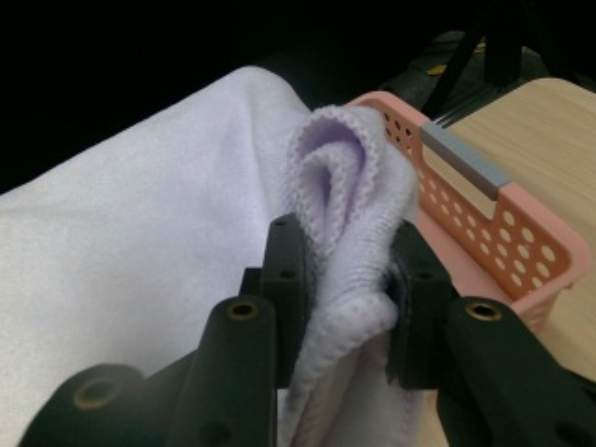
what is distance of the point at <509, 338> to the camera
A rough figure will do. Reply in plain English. From where the picture was taken, the point at <509, 338> is about 6 cm away.
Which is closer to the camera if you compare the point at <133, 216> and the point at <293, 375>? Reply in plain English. Comparing how far the point at <133, 216> and the point at <293, 375> are from the camera, the nearer is the point at <293, 375>.
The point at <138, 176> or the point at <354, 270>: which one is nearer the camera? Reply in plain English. Measured from the camera, the closer of the point at <138, 176> and the point at <354, 270> is the point at <354, 270>.
